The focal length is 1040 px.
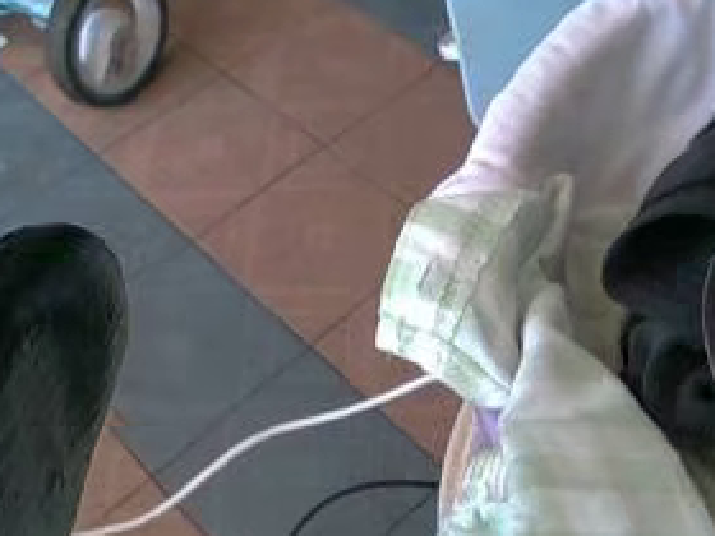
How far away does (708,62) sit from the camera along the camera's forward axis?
35.4 centimetres

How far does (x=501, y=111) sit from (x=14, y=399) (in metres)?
0.258

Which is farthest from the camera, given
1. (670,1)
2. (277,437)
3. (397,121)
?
(397,121)

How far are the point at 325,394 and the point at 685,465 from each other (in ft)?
2.298

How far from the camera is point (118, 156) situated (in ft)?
3.659

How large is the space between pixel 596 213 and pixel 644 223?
0.153ft

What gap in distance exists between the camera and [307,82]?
3.767 ft

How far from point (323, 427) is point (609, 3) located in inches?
25.22

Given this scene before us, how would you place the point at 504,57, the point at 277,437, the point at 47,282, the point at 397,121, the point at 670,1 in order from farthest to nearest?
the point at 397,121 > the point at 277,437 > the point at 504,57 > the point at 670,1 > the point at 47,282

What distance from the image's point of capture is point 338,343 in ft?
3.181

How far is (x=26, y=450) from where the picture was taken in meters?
0.076

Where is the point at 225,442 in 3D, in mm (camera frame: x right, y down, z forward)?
(-118, 156, 929)

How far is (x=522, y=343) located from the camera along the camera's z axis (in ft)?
0.873

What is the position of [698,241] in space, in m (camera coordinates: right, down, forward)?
(0.090, -0.007, 0.272)

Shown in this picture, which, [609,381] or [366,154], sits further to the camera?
[366,154]

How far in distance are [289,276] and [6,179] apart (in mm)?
352

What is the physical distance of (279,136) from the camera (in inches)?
43.66

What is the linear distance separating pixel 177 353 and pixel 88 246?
2.959 ft

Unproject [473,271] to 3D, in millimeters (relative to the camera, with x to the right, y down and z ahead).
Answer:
(31, 1, 275)

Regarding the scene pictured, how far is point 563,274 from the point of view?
0.961 feet

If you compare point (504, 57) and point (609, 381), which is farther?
point (504, 57)

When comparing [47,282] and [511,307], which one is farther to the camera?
[511,307]

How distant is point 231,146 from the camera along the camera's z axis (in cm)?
110.6
